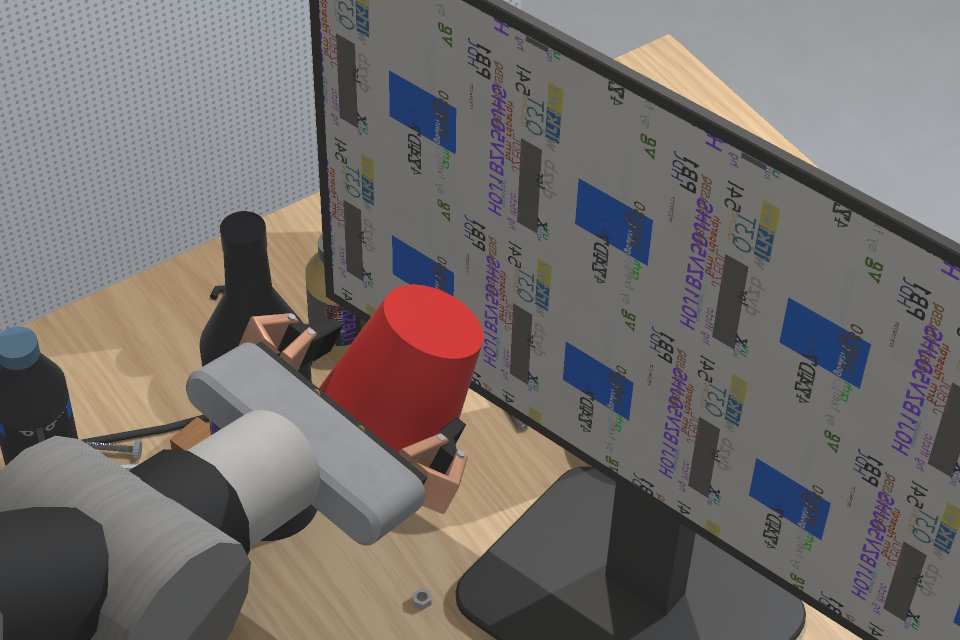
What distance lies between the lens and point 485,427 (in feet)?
5.236

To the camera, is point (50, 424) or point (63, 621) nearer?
point (63, 621)

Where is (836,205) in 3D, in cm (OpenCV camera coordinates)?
(19.1, -6.1, 108.0)

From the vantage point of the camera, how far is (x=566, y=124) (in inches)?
46.79

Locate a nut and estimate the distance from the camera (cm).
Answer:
[422,603], 147.7 cm

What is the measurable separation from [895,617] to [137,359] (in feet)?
2.202

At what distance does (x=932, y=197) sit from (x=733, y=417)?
4.974 ft

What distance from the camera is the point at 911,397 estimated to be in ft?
3.717

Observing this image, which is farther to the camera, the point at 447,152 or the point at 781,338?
the point at 447,152

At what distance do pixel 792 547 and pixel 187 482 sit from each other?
454mm

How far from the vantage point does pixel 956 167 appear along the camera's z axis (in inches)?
107.26

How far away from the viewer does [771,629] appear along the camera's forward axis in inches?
57.67

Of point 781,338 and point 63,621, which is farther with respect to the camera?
point 781,338

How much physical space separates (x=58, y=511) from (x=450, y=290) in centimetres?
47.7

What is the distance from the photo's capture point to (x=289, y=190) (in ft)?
7.029

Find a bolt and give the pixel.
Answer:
(120, 448)

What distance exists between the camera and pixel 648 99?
1128 millimetres

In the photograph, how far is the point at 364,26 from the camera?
4.138ft

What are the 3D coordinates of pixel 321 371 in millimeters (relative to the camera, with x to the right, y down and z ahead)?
(-128, 42, 1631)
